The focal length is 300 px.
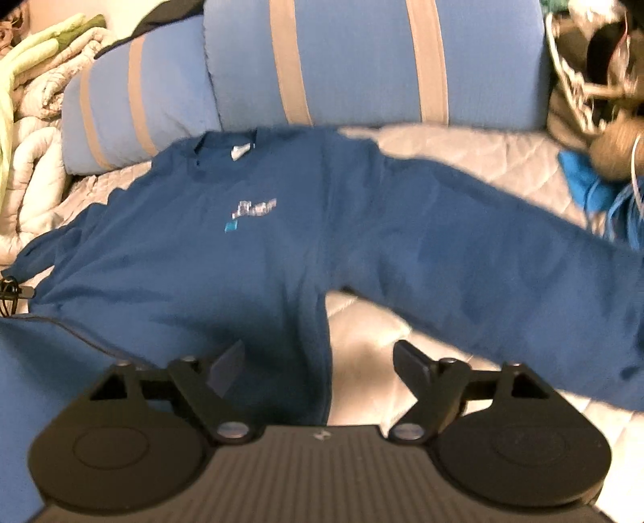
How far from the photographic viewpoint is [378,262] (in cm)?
23.6

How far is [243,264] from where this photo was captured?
27.5 cm

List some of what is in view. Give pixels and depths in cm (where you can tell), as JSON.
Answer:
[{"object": "white neck label", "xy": [241, 152], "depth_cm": 45.0}, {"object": "small chest logo", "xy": [254, 209], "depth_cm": 33.5}, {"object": "thin black cable", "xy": [60, 326]}, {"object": "dark blue sweatshirt", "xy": [241, 261], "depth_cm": 27.9}]

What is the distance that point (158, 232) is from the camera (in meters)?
0.359

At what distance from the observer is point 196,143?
46.2 cm

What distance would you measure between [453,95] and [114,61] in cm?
72.0

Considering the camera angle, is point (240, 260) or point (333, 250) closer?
point (333, 250)

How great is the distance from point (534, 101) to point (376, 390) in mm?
431

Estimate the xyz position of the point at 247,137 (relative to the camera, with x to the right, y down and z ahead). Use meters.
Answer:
(-0.122, -0.228, 0.461)

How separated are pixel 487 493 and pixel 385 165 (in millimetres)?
314

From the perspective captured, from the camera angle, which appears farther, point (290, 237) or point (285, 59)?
point (285, 59)

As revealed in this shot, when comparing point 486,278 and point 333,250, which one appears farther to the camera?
point 333,250

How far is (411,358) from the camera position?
0.370ft

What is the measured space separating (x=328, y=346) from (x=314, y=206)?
15.8cm

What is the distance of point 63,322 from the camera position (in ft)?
0.908

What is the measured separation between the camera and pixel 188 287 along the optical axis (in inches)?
10.78

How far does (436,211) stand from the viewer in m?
0.260

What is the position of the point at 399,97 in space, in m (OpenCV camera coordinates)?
(0.114, -0.252, 0.370)
